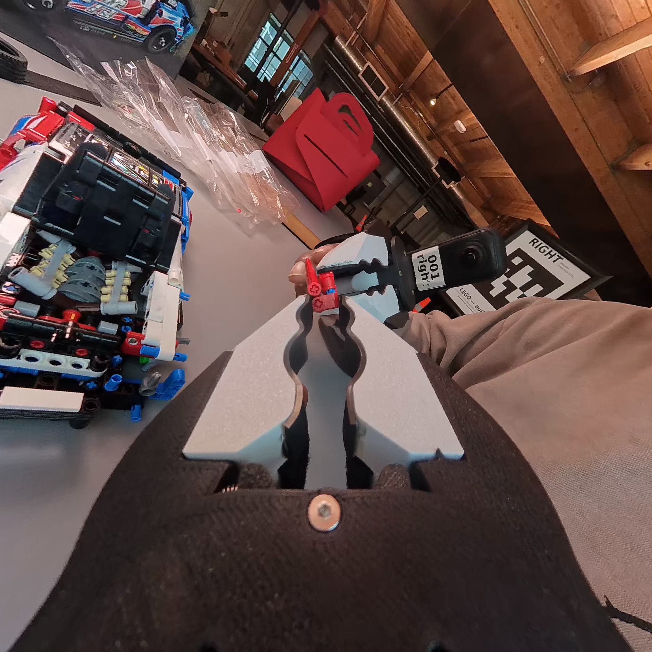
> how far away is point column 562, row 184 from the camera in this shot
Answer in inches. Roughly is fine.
roughly 142 in
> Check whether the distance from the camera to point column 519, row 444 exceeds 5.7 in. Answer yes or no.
yes
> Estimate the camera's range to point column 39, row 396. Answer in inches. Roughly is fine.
roughly 4 in
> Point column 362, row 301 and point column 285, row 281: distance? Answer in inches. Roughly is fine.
roughly 11 in
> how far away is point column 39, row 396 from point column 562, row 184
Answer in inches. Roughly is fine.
roughly 202 in
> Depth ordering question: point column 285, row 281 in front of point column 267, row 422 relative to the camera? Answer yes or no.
no
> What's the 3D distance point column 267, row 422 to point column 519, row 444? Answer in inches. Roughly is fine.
roughly 11 in
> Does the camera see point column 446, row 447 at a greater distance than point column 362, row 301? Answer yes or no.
no
